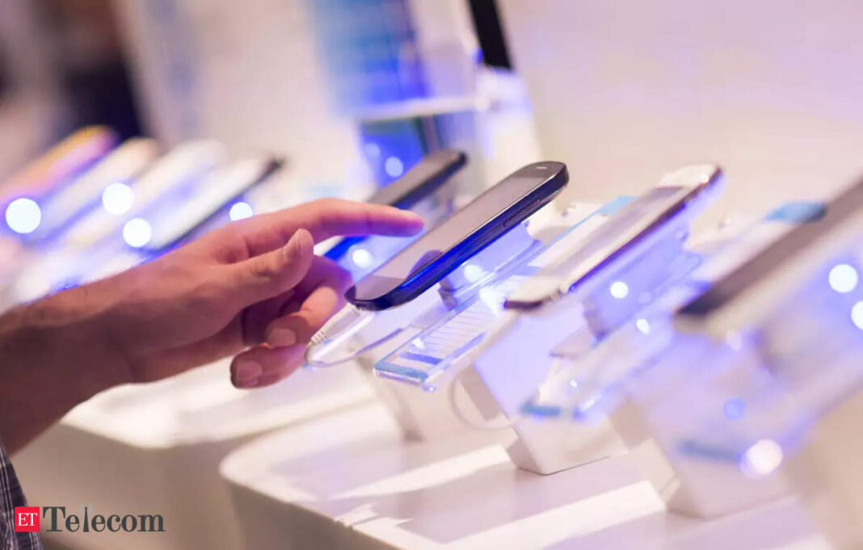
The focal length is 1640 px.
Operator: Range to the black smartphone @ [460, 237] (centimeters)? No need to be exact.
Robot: 71
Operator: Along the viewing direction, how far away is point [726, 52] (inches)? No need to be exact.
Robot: 34
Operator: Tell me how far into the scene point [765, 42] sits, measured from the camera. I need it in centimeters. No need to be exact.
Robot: 84
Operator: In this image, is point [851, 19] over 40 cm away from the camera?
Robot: yes
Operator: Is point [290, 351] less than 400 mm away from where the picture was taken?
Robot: no
